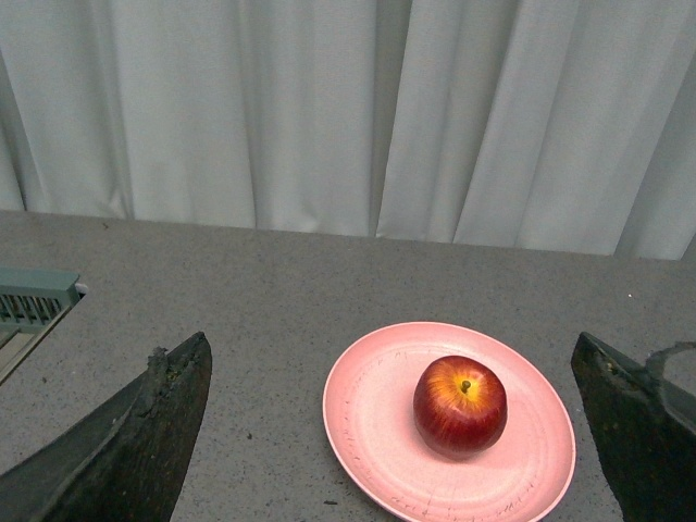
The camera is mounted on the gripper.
Q1. vertical distance from gripper axis to the apple located at (x=460, y=399) (tool frame)? Measure in centimeters.
A1. Down 19.9 centimeters

Q2. How far does the apple located at (x=460, y=399) lie from the point of view of this shot? Measure in centimeters.
A2. 34.7 centimeters

Q3. I need to line up with the apple located at (x=460, y=399). How far sideways? Measure in centimeters.
A3. Right 8.1 centimeters

